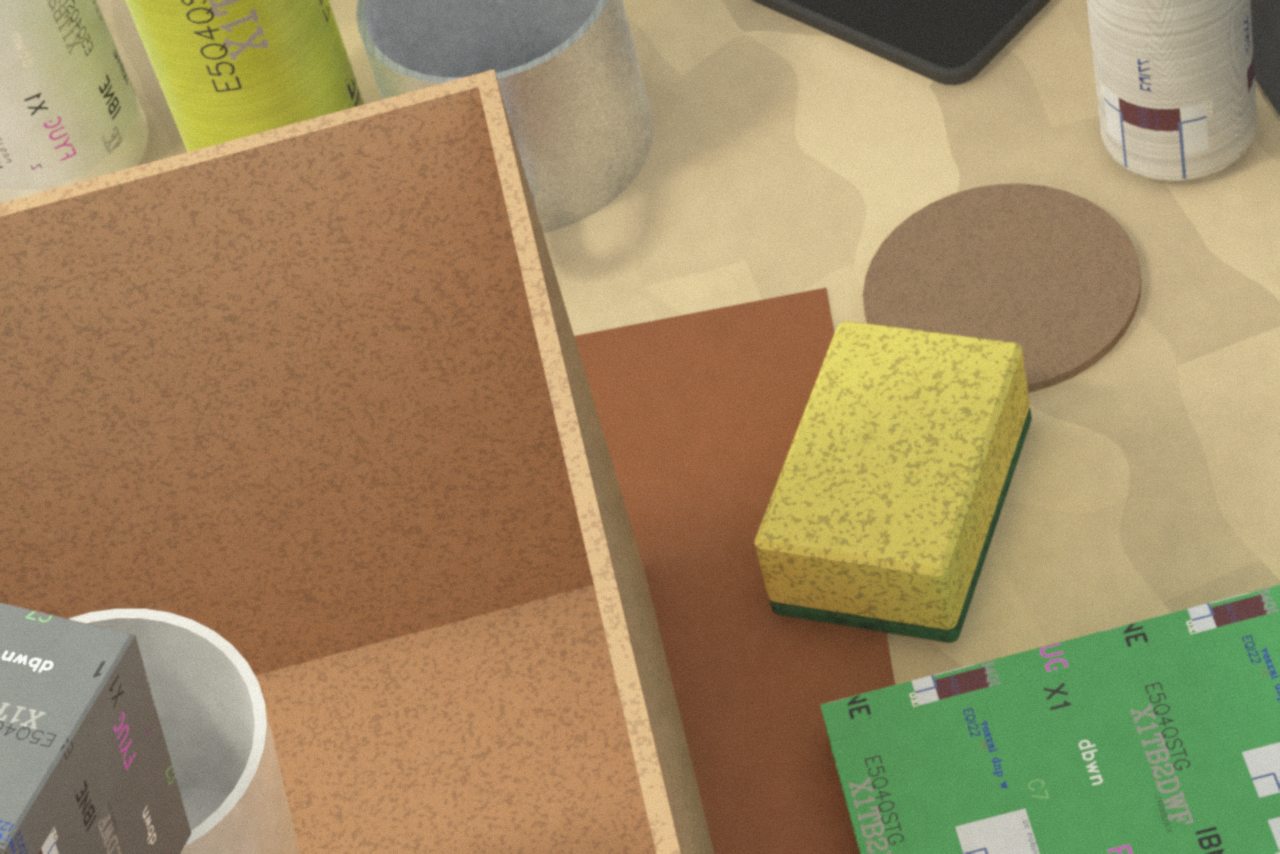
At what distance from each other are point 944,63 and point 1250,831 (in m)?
0.347

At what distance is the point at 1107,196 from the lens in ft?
3.614

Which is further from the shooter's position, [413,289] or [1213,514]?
[1213,514]

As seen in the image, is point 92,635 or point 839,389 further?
point 839,389

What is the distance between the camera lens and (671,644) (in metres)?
1.012

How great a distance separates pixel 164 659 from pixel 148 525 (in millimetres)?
107

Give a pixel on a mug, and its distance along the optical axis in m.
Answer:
(547, 99), 1.097 m

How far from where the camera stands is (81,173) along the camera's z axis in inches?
46.56

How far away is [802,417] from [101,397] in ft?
0.736

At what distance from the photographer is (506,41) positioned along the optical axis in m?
1.188

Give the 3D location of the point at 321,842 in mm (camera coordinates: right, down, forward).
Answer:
(-97, 127, 984)

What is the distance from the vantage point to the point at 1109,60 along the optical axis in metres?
1.067

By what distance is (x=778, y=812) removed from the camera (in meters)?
0.964

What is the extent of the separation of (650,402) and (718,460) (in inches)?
1.44

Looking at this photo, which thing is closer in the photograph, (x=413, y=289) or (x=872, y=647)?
(x=413, y=289)

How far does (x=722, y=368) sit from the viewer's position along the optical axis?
1.082m

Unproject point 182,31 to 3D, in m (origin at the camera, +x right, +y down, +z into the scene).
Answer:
(-0.155, -0.134, 1.092)

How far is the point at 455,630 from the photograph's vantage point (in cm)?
102.7
